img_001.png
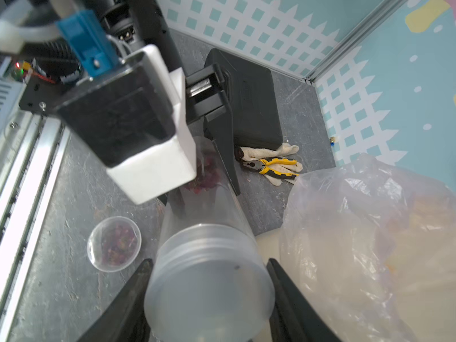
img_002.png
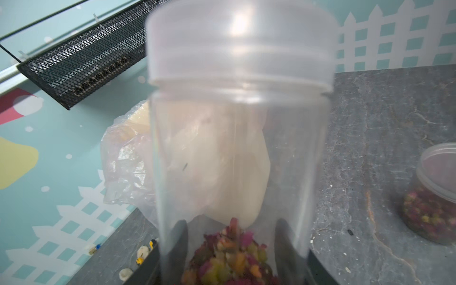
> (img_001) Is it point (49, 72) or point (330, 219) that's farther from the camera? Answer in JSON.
{"estimate": "point (49, 72)"}
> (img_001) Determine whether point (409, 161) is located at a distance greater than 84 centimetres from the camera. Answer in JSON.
{"estimate": false}
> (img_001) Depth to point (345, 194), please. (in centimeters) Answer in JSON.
{"estimate_cm": 19.0}
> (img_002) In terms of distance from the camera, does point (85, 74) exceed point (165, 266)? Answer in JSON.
{"estimate": true}
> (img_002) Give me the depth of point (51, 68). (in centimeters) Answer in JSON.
{"estimate_cm": 27.4}
